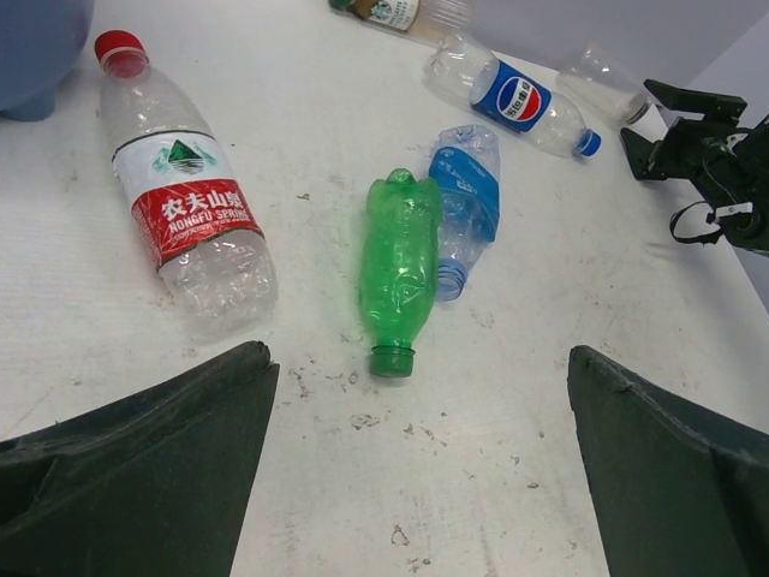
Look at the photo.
**Question:** Compared with the red-labelled bottle at <203, 235>, which side edge of the frame is the green bottle at <405, 201> closer to, left or right?
**Answer:** right

**Question:** Along the camera's left-right direction, which way would the green bottle at <405, 201> have to move to get farther from the red-labelled bottle at <203, 235>: left or right?
**Answer:** right

